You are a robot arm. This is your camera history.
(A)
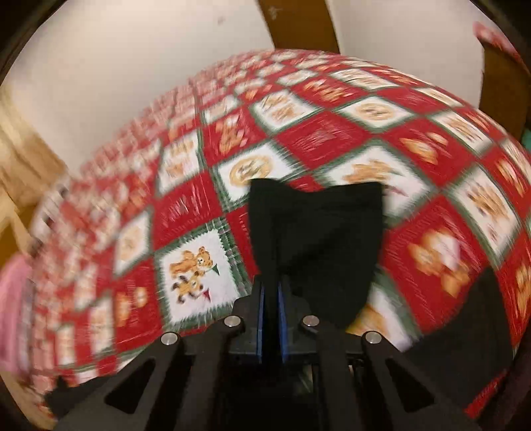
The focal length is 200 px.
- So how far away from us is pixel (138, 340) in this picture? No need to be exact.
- approximately 17 cm
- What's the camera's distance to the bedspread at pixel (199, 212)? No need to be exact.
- approximately 23 cm
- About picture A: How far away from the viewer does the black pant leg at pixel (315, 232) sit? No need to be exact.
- approximately 15 cm
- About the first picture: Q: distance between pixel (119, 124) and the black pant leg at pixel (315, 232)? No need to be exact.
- approximately 232 cm
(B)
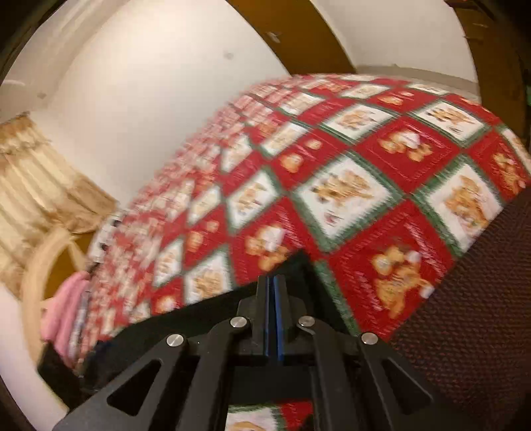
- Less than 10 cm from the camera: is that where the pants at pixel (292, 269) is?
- nope
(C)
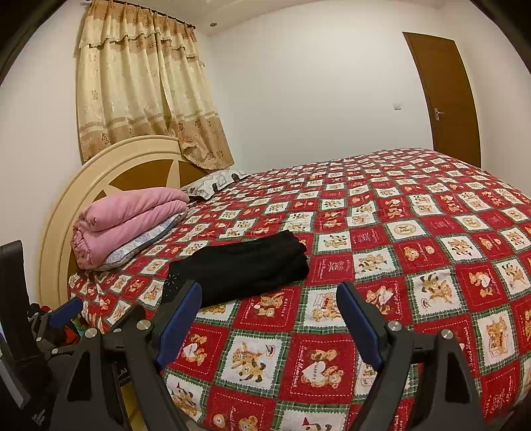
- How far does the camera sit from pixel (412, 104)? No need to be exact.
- approximately 162 cm
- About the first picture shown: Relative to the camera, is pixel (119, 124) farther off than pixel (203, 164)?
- yep
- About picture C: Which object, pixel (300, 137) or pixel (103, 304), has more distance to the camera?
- pixel (300, 137)
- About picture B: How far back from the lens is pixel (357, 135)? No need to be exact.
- approximately 23 cm
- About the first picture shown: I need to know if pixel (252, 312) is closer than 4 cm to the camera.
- nope
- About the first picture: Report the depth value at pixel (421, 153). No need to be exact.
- approximately 17 cm
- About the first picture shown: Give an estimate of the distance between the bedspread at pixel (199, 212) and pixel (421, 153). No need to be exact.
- approximately 27 cm
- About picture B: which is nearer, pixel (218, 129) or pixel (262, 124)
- pixel (262, 124)
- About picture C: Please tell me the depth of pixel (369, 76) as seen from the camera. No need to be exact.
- approximately 165 cm
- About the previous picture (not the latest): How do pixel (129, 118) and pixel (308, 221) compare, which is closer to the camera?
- pixel (308, 221)
